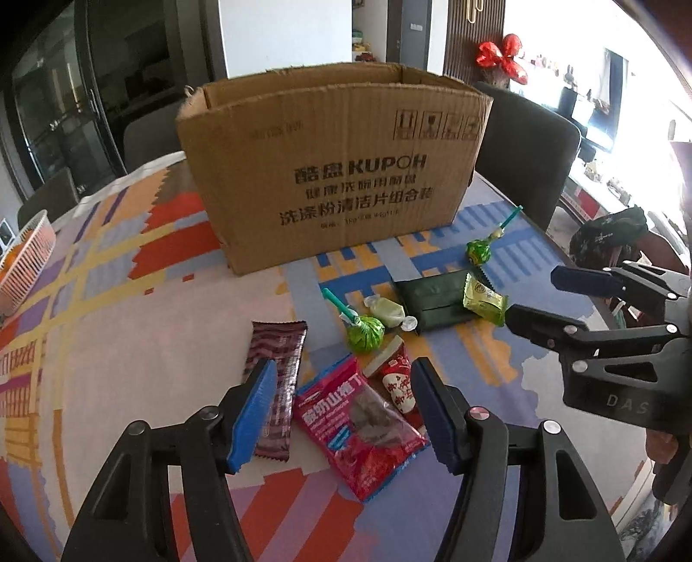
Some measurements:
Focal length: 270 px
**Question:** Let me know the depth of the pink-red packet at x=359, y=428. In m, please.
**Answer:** 0.141 m from the camera.

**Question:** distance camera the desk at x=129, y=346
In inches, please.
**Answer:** Somewhere near 7.3 in.

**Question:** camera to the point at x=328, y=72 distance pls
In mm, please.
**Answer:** I'd estimate 211 mm.

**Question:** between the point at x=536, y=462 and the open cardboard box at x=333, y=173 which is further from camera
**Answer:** The open cardboard box at x=333, y=173 is further away.

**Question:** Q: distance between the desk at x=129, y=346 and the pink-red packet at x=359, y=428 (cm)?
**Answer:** Roughly 21.4 cm.

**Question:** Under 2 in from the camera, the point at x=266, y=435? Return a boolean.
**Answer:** false

